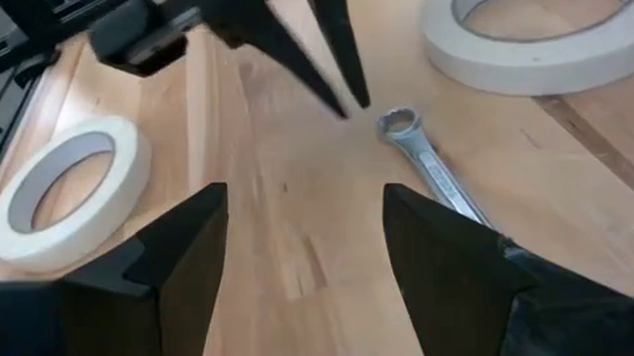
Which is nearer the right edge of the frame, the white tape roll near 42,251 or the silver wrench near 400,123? the silver wrench
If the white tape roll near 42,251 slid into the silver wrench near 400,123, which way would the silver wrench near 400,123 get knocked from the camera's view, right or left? right
